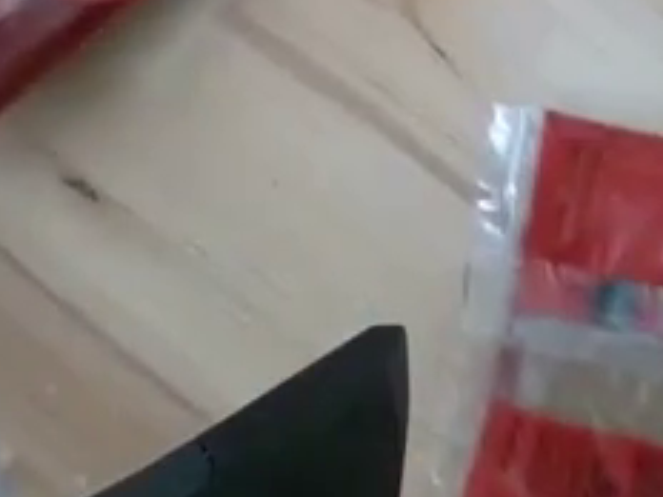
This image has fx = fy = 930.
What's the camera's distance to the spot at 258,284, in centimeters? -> approx. 22.6 cm
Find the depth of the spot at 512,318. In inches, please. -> approx. 7.9 in
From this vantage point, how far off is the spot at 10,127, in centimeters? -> approx. 24.9 cm
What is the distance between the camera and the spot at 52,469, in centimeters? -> approx. 23.5 cm
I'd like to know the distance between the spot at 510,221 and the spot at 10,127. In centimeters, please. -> approx. 12.7 cm
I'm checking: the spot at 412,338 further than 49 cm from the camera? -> no
